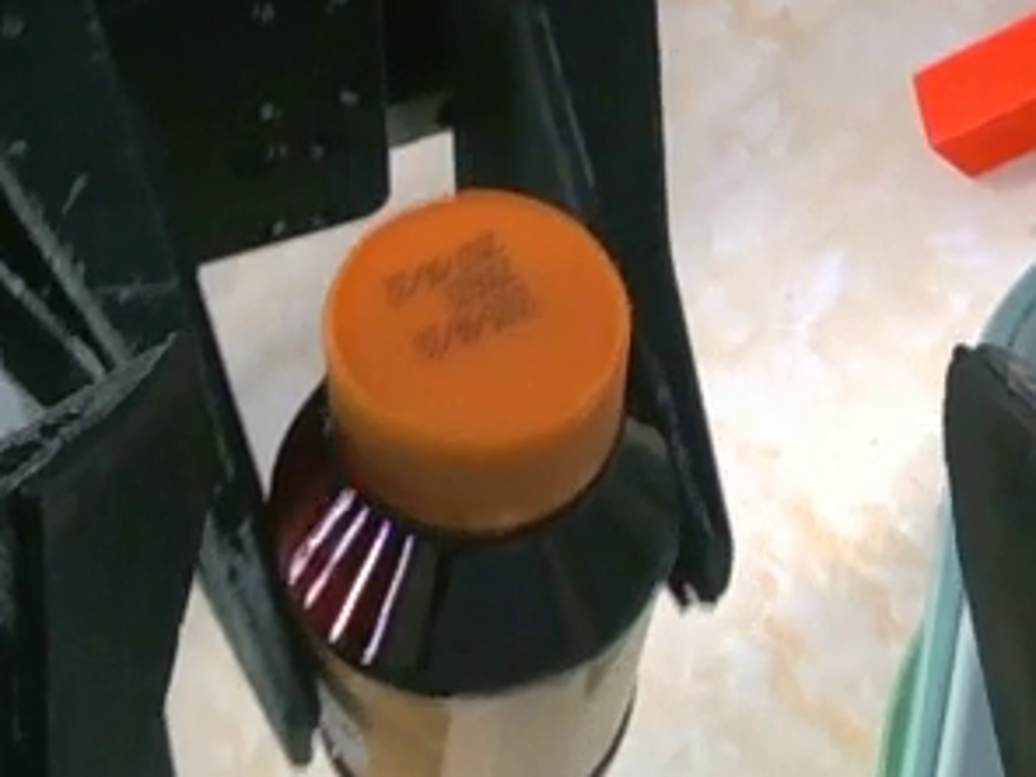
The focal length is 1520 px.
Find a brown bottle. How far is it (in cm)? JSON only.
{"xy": [477, 491], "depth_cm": 13.6}
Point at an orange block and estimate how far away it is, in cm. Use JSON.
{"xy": [1023, 89], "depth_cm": 40.4}
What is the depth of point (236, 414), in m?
0.163
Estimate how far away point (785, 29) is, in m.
0.499
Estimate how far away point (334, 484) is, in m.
0.148
